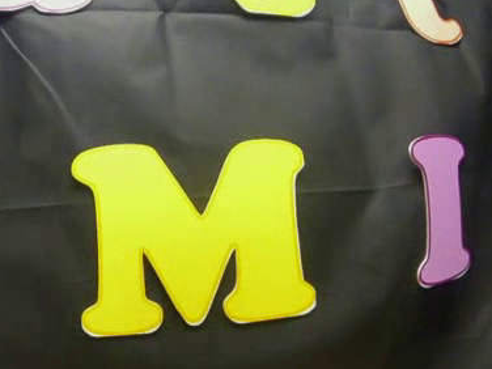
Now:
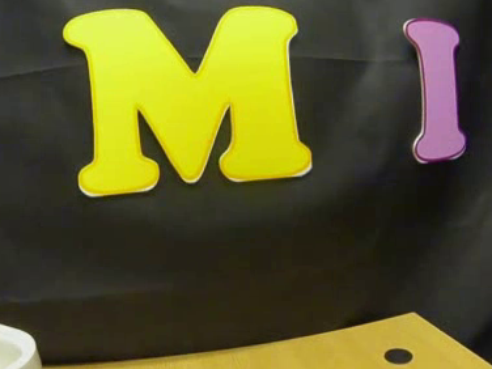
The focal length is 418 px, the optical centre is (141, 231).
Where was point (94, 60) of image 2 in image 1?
[102, 200]
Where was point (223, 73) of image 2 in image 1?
[229, 215]
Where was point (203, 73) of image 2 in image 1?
[209, 215]
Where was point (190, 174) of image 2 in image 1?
[194, 317]
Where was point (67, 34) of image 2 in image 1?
[75, 170]
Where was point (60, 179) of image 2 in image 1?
[64, 317]
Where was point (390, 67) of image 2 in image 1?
[395, 193]
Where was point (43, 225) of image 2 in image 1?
[45, 359]
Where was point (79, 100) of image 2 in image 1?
[85, 239]
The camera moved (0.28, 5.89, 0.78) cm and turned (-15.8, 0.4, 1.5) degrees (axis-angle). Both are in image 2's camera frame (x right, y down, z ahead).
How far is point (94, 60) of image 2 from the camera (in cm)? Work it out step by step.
In image 1: (102, 200)
Lens distortion: too large to triangulate
Estimated depth: about 53.7 cm
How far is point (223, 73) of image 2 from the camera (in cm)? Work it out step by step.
In image 1: (229, 215)
Lens distortion: too large to triangulate
Estimated depth: about 55.2 cm
